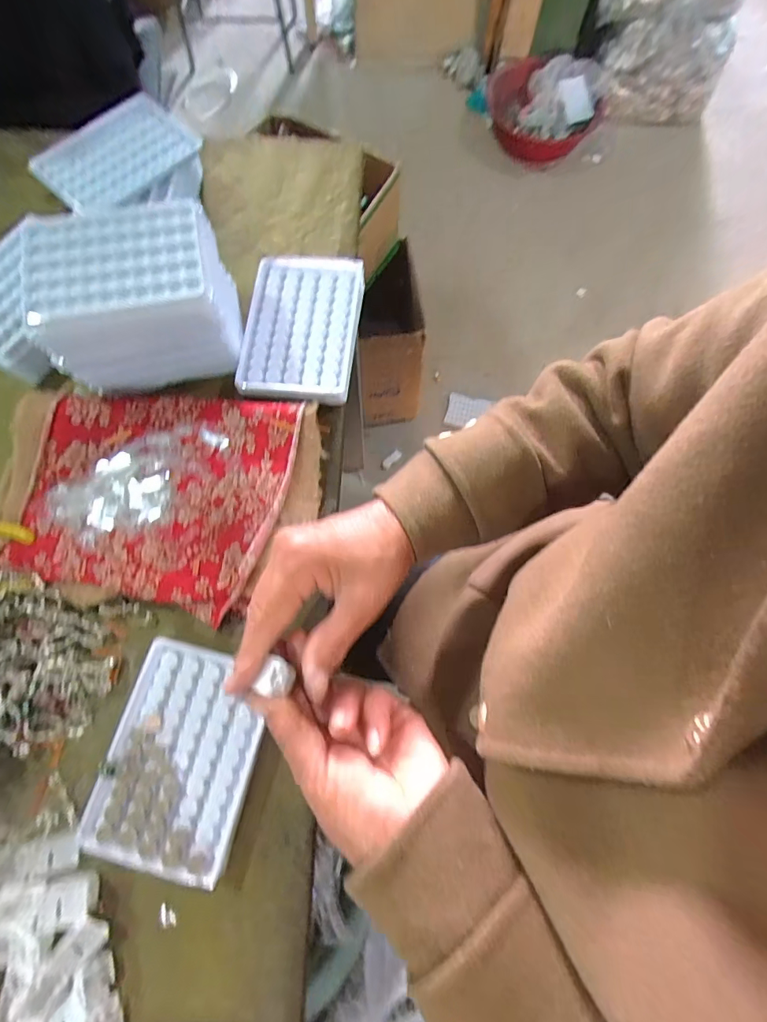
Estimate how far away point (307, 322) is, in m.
0.38
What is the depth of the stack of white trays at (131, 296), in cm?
34.7
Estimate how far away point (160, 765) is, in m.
0.29
